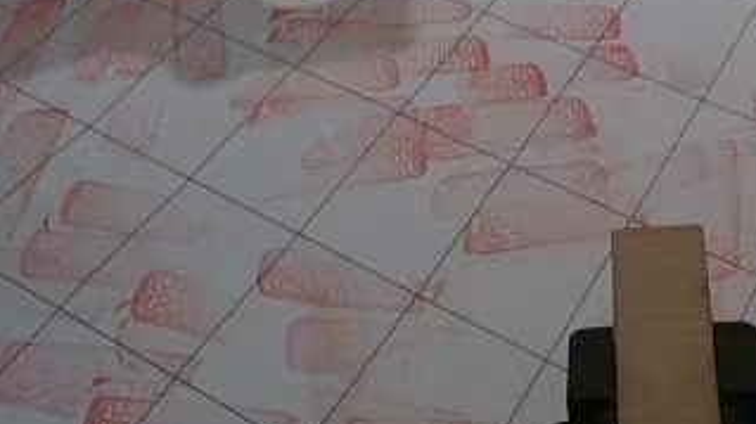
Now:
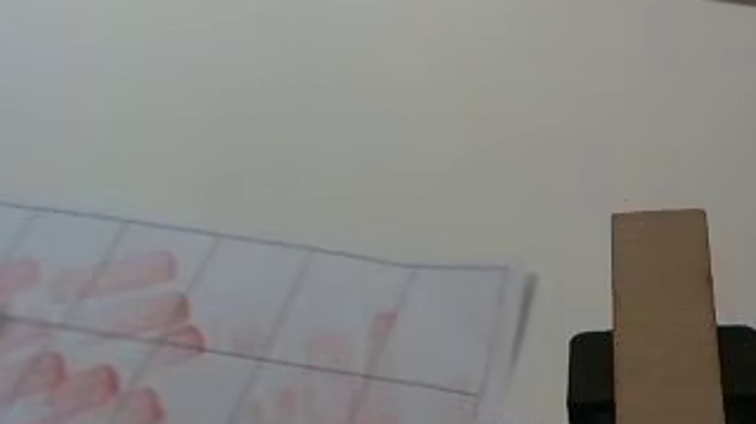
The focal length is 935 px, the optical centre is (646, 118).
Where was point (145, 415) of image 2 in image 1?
[575, 126]
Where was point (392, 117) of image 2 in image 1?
out of view
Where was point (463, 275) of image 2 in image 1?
out of view
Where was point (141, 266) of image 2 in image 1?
out of view
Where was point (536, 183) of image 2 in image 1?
out of view
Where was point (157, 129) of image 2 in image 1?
out of view
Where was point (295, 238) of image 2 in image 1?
out of view
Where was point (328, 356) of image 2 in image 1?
out of view
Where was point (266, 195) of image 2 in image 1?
out of view
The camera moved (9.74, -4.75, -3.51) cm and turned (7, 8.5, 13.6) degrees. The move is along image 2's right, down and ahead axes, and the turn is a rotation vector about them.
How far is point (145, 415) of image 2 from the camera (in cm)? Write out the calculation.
Match in image 1: (575, 126)
Lens distortion: small
With the camera's turn undone = (575, 126) rotated by (-7, -8.5, -13.6) degrees = (450, 275)
Disparity in x = 450 − 145 = 305 px
Pixels from centre = 450 − 646 = -196 px
Depth = (focal length × move right − pixels from centre × move ahead) ÷ disparity = (935 × 9.74 − (-196) × (-3.51)) ÷ 305 = (9106.9 − 687.96) ÷ 305 = 8418.94 ÷ 305 = 27.6 cm
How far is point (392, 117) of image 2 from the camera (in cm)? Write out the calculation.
Match in image 1: out of view, so can't triangulate
Estimated depth ≈ 34.3 cm
